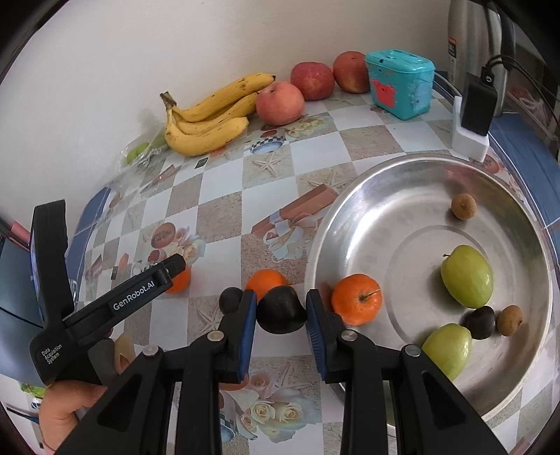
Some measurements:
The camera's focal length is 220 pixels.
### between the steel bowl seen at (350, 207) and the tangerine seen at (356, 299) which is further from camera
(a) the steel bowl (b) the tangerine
a

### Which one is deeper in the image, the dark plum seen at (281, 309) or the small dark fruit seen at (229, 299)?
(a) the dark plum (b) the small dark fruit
b

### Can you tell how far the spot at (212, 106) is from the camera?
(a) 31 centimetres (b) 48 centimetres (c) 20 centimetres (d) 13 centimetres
a

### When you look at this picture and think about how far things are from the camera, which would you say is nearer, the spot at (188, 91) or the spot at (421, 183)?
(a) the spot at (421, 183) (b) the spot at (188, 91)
a

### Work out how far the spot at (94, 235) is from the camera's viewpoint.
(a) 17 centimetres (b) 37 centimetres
b

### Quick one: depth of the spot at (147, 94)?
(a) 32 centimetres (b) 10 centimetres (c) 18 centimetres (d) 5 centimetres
a

